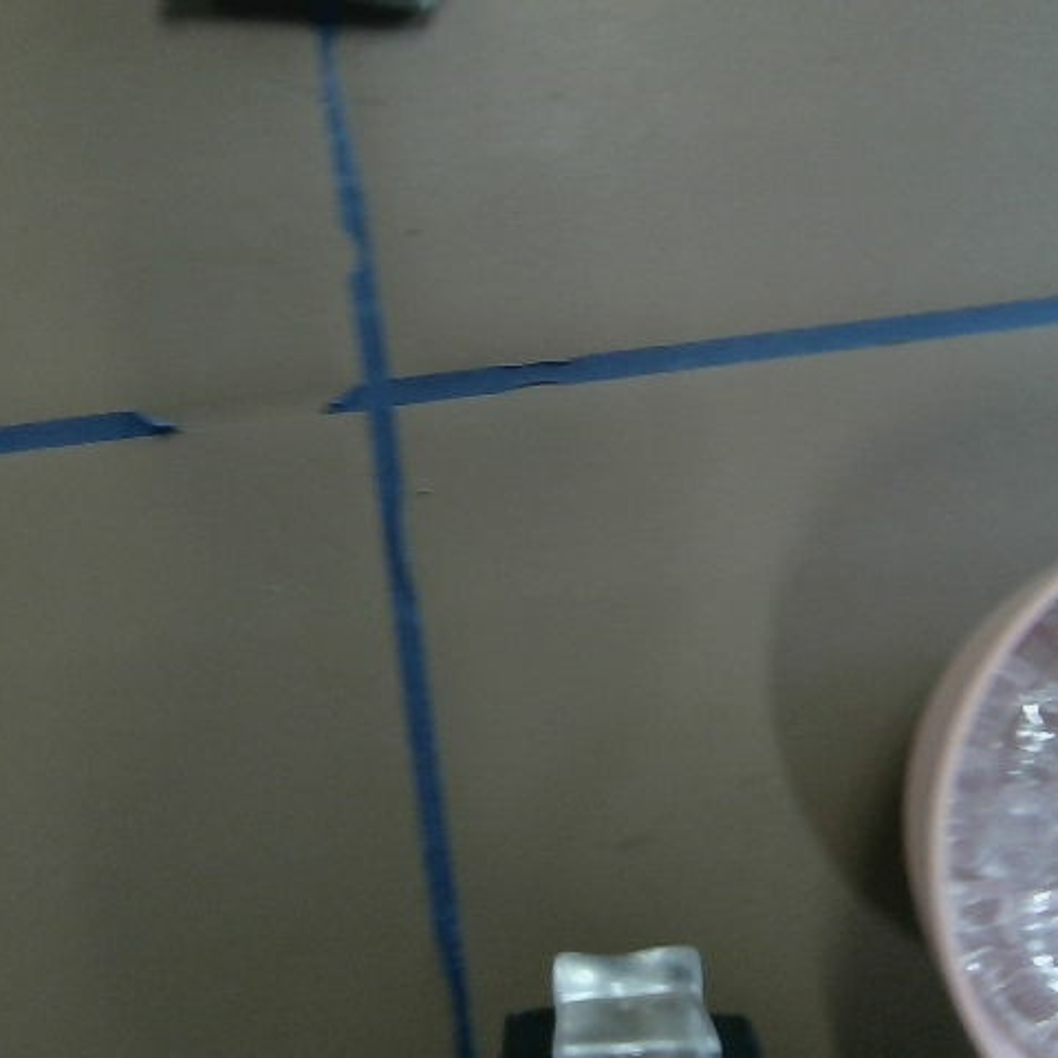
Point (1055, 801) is 53 millimeters above the work surface.
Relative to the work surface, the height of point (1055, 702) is 48 millimeters.
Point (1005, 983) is 52 millimeters above the work surface.
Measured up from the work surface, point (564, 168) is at 0 millimeters.
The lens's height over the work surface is 369 millimeters.
